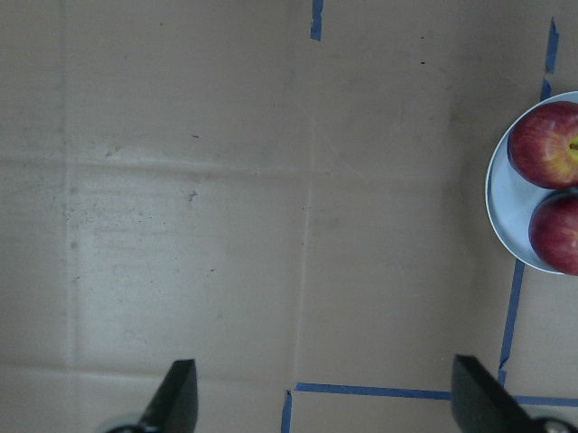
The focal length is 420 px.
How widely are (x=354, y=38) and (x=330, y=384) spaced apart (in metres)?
0.36

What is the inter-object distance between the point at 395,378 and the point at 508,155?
0.26 metres

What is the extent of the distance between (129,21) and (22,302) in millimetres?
313

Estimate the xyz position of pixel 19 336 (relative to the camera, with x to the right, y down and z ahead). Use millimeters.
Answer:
(-293, 129, 452)

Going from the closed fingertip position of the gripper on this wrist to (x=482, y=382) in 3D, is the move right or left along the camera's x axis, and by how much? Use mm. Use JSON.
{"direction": "right", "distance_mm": 45}

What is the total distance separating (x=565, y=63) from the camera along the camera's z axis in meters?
0.41

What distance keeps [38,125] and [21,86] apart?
4.1cm

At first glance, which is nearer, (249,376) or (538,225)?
(538,225)

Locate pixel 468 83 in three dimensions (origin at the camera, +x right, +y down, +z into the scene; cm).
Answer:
(17.5, -13.3, 41.2)

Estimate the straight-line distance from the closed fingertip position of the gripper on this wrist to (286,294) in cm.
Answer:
28.7

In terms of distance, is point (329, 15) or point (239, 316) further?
point (239, 316)

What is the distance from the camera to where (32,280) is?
44.2 cm

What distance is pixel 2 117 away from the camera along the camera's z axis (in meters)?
0.42

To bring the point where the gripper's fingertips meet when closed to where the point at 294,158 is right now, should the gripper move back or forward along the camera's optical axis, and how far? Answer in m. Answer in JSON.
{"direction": "forward", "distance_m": 0.263}

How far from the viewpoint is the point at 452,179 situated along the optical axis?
0.43 m

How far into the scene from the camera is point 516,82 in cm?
41.2

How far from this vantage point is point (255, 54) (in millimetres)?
408

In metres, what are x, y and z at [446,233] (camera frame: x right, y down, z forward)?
(0.163, 0.016, 0.436)

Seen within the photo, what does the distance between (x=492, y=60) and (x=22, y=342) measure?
57.0 cm

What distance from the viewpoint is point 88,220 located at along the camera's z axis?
43.3 centimetres

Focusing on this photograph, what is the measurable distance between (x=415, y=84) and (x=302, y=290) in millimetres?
239

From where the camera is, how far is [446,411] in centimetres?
46.9

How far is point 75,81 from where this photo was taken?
0.41m

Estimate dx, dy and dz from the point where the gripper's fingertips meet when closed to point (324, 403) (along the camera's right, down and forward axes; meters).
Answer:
(0.026, 0.149, 0.306)
